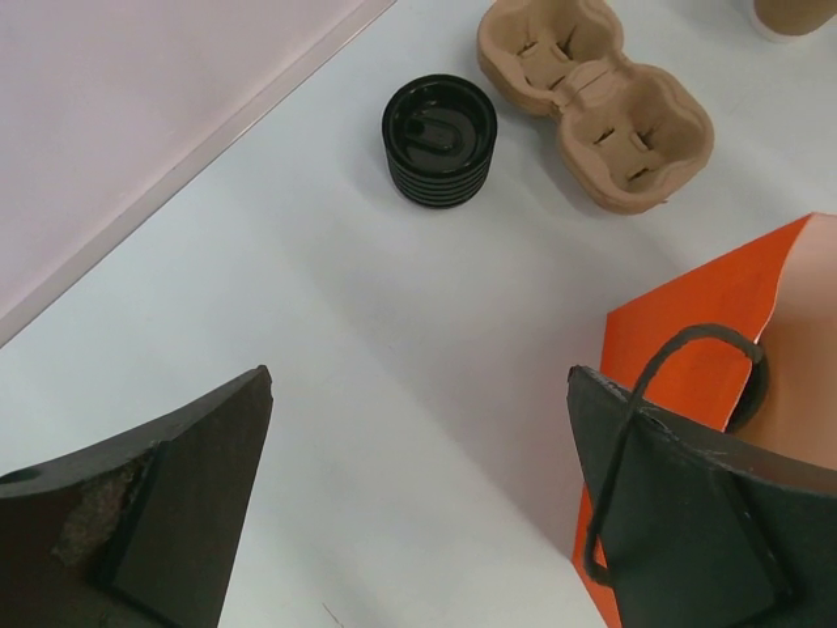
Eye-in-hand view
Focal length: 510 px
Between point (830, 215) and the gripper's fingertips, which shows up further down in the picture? The gripper's fingertips.
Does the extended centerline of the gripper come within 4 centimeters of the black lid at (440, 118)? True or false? False.
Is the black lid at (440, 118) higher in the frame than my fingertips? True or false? True.
